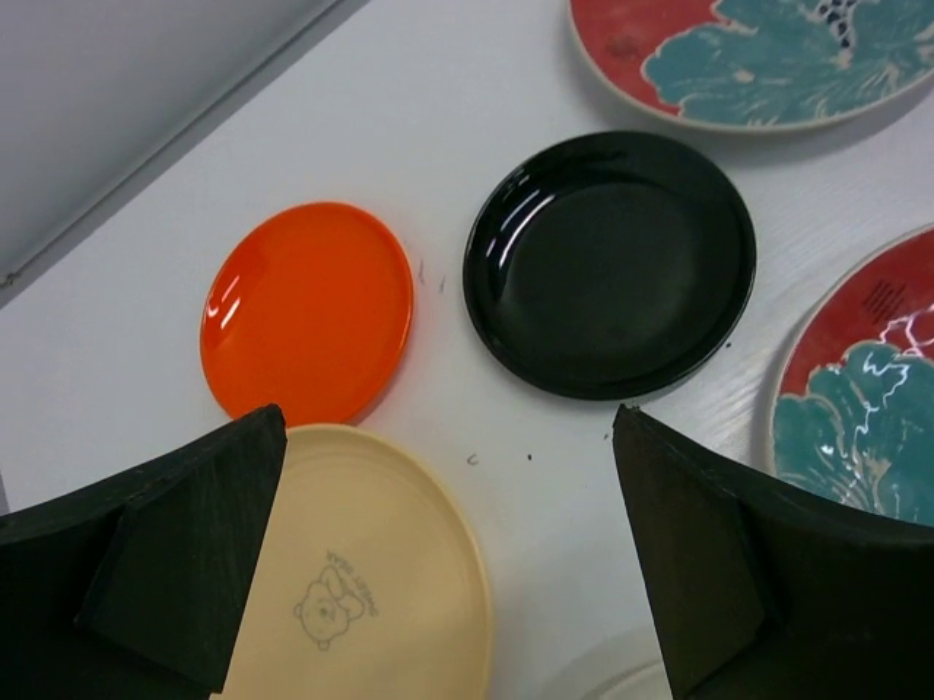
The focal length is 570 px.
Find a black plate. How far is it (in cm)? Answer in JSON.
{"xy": [610, 255], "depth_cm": 30.9}
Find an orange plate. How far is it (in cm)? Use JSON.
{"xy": [307, 321], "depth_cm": 36.6}
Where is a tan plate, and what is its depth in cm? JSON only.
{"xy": [368, 605], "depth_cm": 30.9}
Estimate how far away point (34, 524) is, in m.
0.076
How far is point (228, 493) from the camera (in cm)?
11.6
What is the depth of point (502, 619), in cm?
28.6
